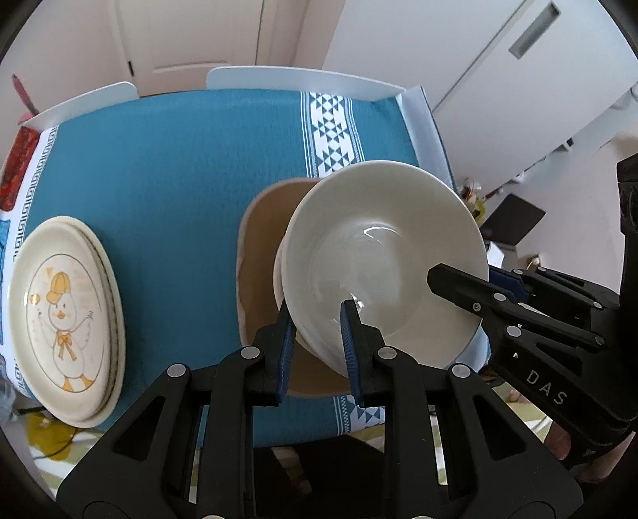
### What is the distance between the camera and the brown bowl at x=263, y=255?
A. 4.0 centimetres B. 2.0 centimetres C. 8.1 centimetres D. 16.6 centimetres
D.

### For this image, determine the depth of the blue cloth at x=167, y=167.
A. 15.9 centimetres B. 10.6 centimetres C. 23.9 centimetres
C.

### Tell me how far into the scene point x=384, y=381 sits, measured from the camera.
A. 6.9 centimetres B. 3.5 centimetres
A.

### Figure out whether point x=159, y=335 or point x=465, y=315 is nearer the camera.
A. point x=465, y=315 B. point x=159, y=335
A.

### Check whether the distance from the camera to point x=387, y=369 is below 10 centimetres.
A. Yes B. No
A.

### Looking at this photo, what's the depth of point x=514, y=258?
A. 124.0 centimetres B. 78.6 centimetres
B.

### Which is further off, point x=358, y=357 or point x=251, y=96?
A. point x=251, y=96 B. point x=358, y=357
A.

